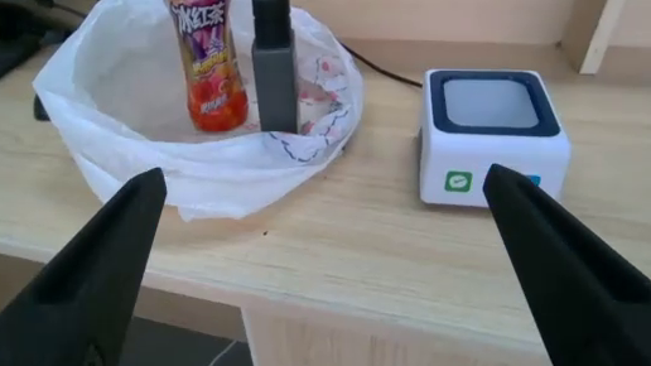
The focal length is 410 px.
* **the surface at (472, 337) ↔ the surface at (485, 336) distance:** 0.7 centimeters
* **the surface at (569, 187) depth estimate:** 35.1 centimeters
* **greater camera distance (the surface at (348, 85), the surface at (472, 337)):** The surface at (348, 85)
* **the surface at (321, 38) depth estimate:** 48.0 centimeters
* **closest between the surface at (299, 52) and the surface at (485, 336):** The surface at (485, 336)
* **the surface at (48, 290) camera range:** 7.4 centimeters
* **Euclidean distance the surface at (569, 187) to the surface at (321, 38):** 29.7 centimeters
